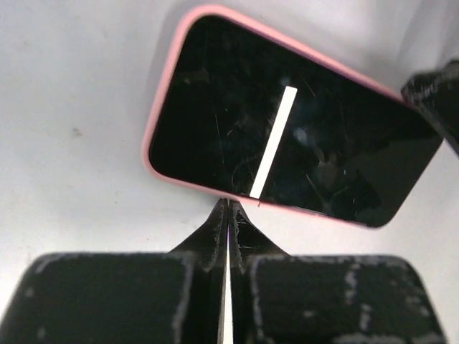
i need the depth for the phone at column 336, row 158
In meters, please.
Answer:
Close to 0.153 meters.
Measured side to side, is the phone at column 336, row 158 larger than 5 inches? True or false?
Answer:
false
